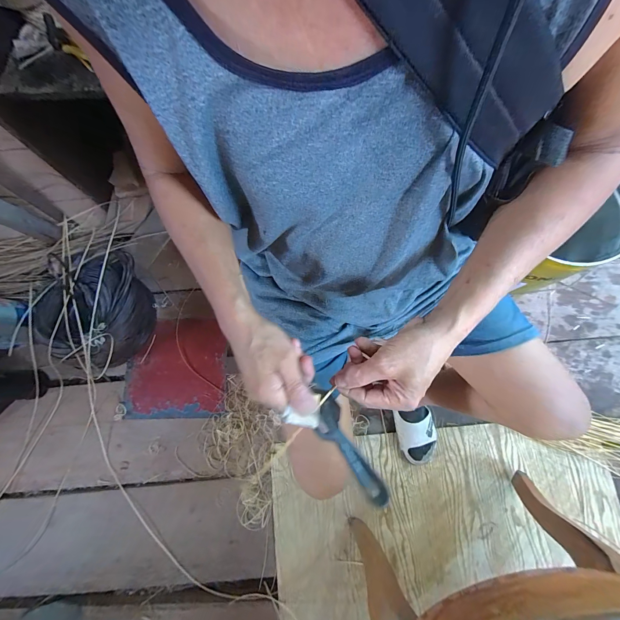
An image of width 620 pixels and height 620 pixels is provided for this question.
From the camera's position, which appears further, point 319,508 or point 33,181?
point 33,181

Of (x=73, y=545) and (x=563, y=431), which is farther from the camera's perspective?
(x=73, y=545)

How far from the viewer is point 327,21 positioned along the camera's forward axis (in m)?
0.14

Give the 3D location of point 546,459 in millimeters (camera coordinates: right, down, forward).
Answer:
(662, 418, 785)

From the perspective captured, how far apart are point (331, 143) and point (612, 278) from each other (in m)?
1.14

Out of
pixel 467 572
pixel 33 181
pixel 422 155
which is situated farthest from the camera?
pixel 33 181

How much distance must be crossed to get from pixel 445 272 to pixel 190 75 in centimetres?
34.7

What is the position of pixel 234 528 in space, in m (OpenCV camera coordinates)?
(-0.208, 0.606, 0.776)

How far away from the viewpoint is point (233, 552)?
0.77 meters

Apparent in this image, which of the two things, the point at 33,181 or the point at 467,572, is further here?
the point at 33,181

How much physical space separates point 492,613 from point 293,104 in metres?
0.69

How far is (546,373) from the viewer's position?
15.18 inches

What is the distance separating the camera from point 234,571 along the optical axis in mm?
752

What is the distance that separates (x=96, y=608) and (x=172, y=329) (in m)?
0.77

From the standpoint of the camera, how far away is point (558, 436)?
0.38m

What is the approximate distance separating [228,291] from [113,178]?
88.2 cm

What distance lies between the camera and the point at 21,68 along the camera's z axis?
638 mm

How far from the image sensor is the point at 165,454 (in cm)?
83.2

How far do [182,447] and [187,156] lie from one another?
86.0cm

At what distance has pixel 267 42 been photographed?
0.507 feet

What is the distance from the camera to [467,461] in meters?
0.79

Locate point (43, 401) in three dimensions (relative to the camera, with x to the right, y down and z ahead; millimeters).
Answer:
(-808, 278, 849)

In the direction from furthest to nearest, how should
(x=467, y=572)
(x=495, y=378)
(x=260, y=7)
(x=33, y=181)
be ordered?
1. (x=33, y=181)
2. (x=467, y=572)
3. (x=495, y=378)
4. (x=260, y=7)
